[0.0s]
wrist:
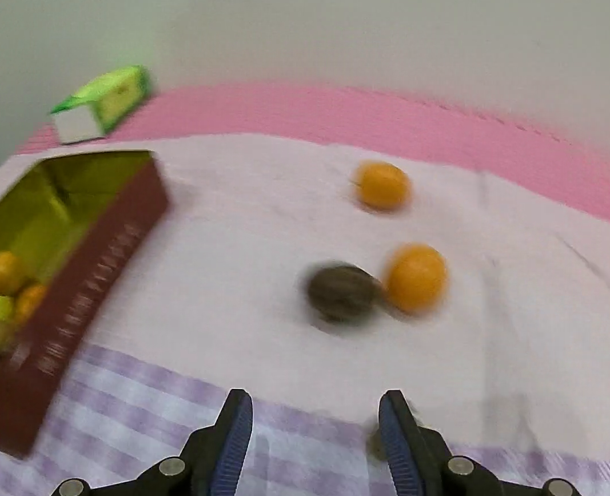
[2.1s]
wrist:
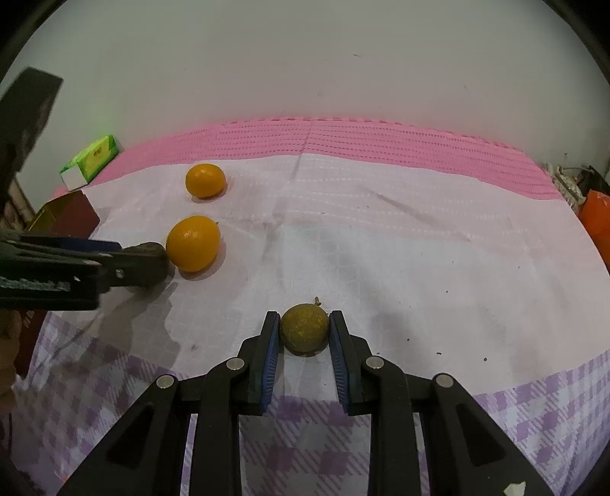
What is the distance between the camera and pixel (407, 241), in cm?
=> ~16.4 cm
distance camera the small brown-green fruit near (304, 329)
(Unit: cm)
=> ~10.2 cm
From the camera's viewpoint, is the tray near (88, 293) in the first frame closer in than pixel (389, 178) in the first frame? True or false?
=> True
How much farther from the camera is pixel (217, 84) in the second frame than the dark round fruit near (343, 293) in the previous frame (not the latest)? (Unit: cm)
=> 13.3 cm
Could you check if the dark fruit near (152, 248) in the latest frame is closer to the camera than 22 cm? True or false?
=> True
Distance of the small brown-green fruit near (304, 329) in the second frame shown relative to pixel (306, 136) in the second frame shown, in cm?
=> ~27.9 cm
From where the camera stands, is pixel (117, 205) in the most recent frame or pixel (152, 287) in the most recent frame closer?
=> Pixel (152, 287) in the most recent frame
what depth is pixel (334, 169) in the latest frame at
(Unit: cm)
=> ~23.1 cm
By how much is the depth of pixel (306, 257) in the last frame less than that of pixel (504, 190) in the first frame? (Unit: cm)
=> 12.0 cm
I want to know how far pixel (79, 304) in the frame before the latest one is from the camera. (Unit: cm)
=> ~18.6 cm
